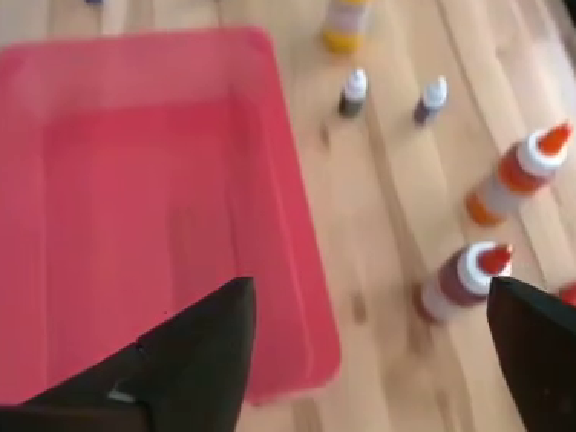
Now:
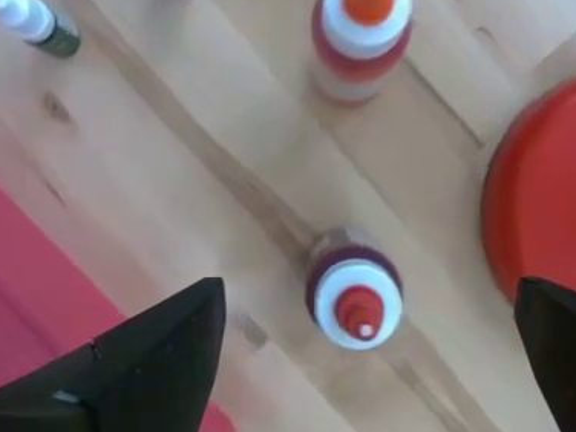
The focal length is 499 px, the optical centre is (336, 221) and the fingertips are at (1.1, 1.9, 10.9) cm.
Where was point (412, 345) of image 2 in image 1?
[453, 378]
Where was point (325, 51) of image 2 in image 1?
[509, 167]
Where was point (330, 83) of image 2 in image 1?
[489, 195]
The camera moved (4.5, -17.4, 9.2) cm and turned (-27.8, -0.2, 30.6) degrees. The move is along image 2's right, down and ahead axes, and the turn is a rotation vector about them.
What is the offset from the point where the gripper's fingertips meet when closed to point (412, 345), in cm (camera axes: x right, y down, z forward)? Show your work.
Match in image 1: (453, 378)
Lens distortion: small
With the camera's turn undone = (453, 378) rotated by (27.8, 0.2, -30.6) degrees = (454, 59)
Disparity in y = 59 - 345 = -286 px
Pixels from centre = 59 - 221 = -162 px
Depth = (focal length * move down - pixels from centre * move ahead) / disparity = (499 * (-17.4) - (-162) * 9.2) / (-286) = (-8682.6 - (-1490.4)) / (-286) = -7192.2 / (-286) = 25.1 cm
Right of the camera = (x - centre x) * depth / focal length = (412 - 336) * 25.1 / 499 = 3.8 cm
Down from the camera = (y - centre y) * depth / focal length = (345 - 221) * 25.1 / 499 = 6.2 cm
Offset = (right, down, depth) - fingertips = (3.8, 6.2, 25.1) - (1.1, 1.9, 10.9) = (2.7, 4.3, 14.2) cm
Between the fingers? no
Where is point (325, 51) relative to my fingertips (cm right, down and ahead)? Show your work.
Match in image 1: (509, 167)
Lens distortion: small
With the camera's turn undone = (509, 167) rotated by (27.8, 0.2, -30.6) degrees = (415, -215)
Disparity in y = -215 - 51 = -266 px
Pixels from centre = -215 - 221 = -436 px
Depth = (focal length * move down - pixels from centre * move ahead) / disparity = (499 * (-17.4) - (-436) * 9.2) / (-266) = (-8682.6 - (-4011.2)) / (-266) = -4671.4 / (-266) = 17.6 cm
Right of the camera = (x - centre x) * depth / focal length = (325 - 336) * 17.6 / 499 = -0.4 cm
Down from the camera = (y - centre y) * depth / focal length = (51 - 221) * 17.6 / 499 = -6.0 cm
Offset = (right, down, depth) - fingertips = (-0.4, -6.0, 17.6) - (1.1, 1.9, 10.9) = (-1.5, -7.9, 6.7) cm
Between the fingers? no
